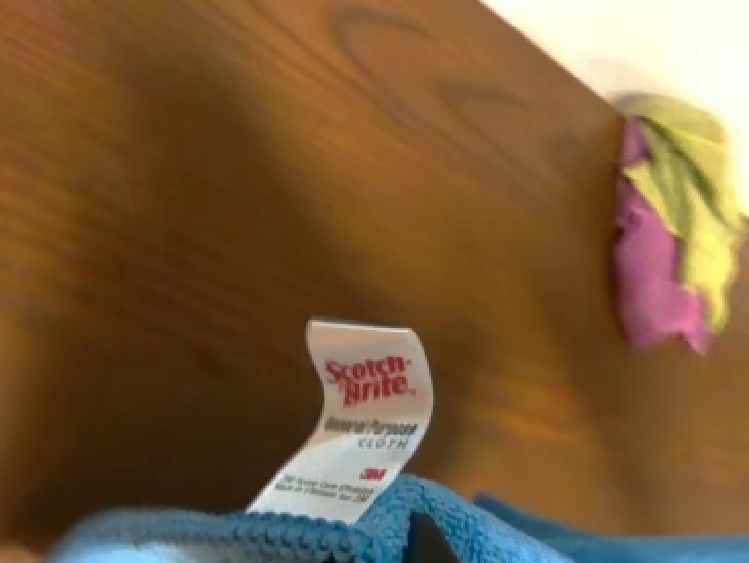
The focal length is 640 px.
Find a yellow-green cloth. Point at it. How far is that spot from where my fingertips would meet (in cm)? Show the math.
Where the fingertips would meet: pixel (373, 544), depth ≈ 9.5 cm
Yellow-green cloth: pixel (681, 179), depth ≈ 60.2 cm
Forward = object depth − fingertip depth = 60.2 − 9.5 = 50.7 cm
Right of the fingertips ≈ 28.7 cm
Down from the fingertips ≈ -16.6 cm
Straight-line distance = √(forward² + right² + down²) = √(50.7² + 28.7² + (-16.6)²) = 60.6 cm
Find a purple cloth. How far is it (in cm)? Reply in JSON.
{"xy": [659, 308], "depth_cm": 60.4}
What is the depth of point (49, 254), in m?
0.299
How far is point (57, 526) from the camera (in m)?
0.288
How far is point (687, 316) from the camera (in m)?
0.625
